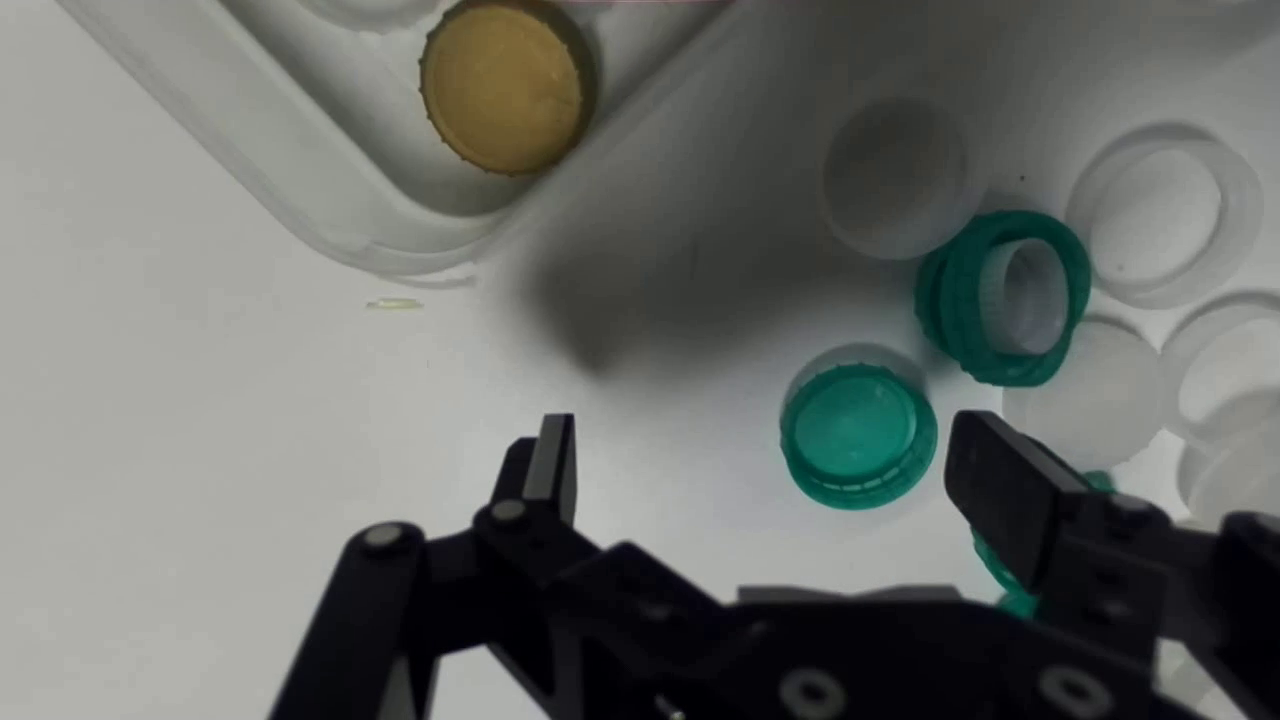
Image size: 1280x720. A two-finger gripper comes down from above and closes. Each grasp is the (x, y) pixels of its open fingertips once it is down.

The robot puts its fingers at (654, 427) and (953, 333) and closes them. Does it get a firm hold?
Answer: No

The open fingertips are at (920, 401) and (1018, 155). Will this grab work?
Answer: Yes

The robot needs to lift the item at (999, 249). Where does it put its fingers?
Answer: [[936, 400], [1065, 169]]

